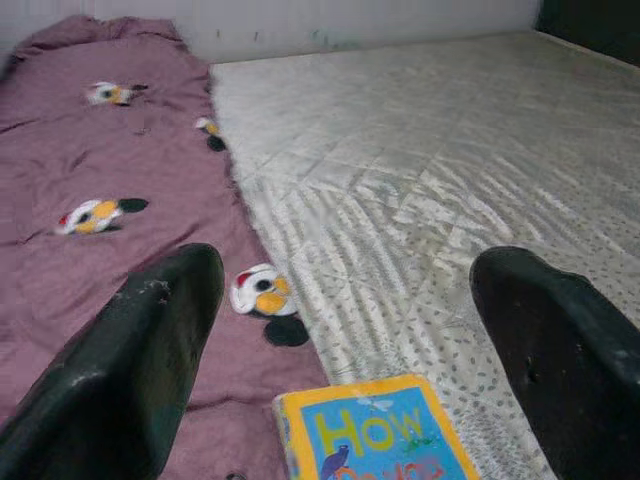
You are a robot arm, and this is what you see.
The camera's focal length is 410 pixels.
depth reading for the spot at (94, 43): 41.5 inches
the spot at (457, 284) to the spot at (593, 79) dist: 38.7 inches
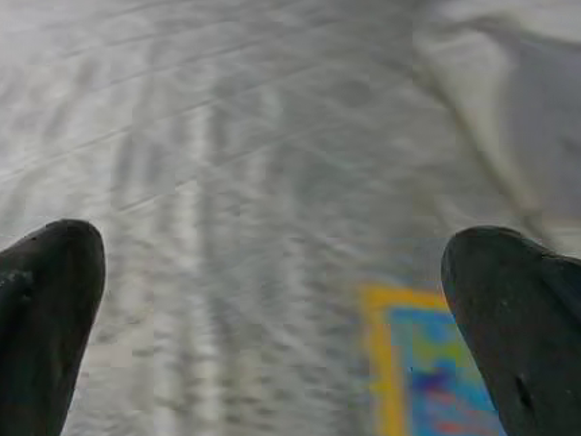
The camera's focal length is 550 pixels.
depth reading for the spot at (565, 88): 17.3 inches
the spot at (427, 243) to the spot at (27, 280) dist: 15.7 inches
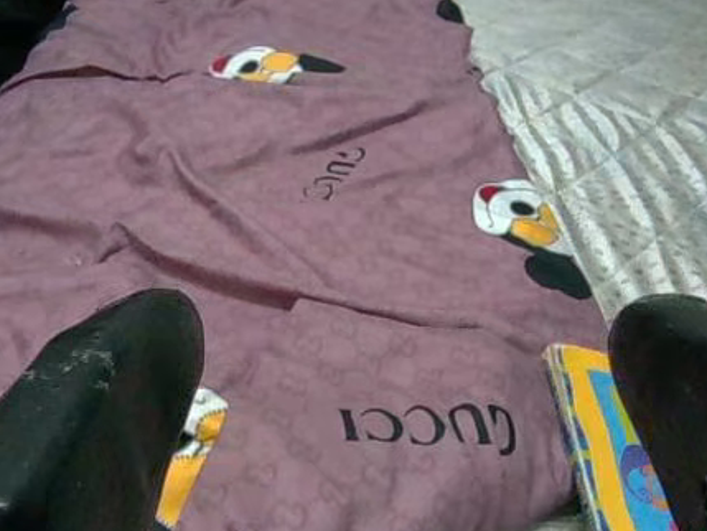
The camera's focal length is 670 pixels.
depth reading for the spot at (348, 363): 14.5 inches
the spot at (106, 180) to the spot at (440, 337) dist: 12.1 inches
